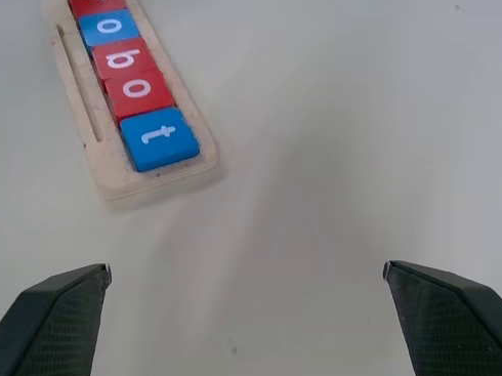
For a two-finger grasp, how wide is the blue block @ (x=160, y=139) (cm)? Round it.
3

